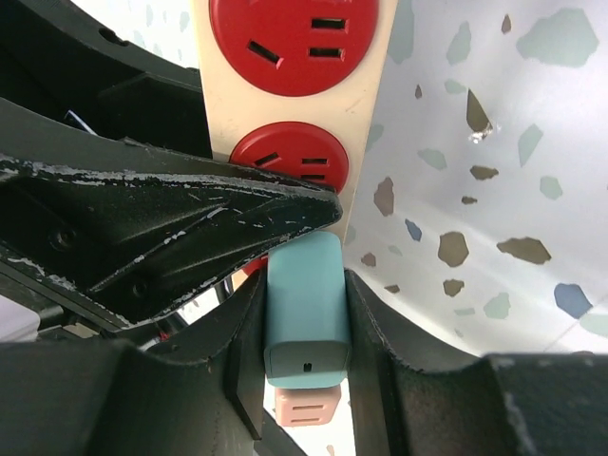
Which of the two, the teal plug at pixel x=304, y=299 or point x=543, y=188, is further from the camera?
Point x=543, y=188
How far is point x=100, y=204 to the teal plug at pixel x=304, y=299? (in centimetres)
6.3 cm
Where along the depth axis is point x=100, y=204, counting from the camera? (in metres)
0.100 m
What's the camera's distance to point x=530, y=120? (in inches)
5.1 in
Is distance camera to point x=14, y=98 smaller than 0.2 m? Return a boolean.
True
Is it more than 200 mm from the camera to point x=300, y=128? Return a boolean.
False
